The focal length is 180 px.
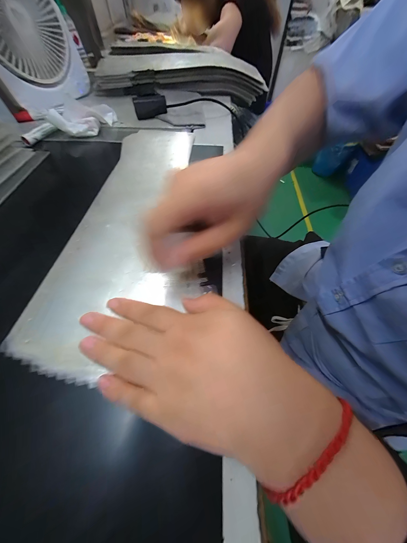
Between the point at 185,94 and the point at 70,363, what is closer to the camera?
the point at 70,363

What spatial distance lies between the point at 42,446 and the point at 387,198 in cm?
42.0

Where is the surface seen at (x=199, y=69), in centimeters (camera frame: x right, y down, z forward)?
(-1.0, -49.1, 44.0)

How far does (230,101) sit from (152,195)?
17.72 inches

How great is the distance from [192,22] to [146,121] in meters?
0.959

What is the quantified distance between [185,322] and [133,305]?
53mm

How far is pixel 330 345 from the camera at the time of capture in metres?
0.288

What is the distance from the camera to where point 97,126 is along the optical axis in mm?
362

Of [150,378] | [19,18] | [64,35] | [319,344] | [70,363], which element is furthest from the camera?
[64,35]

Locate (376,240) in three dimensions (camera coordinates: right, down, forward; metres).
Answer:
(0.172, -0.031, 0.179)

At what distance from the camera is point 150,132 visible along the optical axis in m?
0.365

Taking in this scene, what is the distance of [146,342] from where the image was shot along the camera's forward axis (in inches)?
5.47

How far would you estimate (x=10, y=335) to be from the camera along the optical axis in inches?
6.42

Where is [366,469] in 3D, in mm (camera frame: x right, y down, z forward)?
(81, 98, 90)

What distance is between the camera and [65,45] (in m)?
0.402

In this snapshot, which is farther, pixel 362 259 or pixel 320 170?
pixel 320 170

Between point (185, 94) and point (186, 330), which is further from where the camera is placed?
point (185, 94)

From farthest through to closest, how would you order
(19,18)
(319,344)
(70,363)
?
(19,18), (319,344), (70,363)

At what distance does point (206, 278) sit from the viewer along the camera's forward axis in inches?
7.65

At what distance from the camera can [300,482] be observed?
0.081 metres

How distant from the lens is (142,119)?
0.407 m

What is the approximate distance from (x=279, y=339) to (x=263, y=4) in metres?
1.374

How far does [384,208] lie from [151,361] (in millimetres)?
252
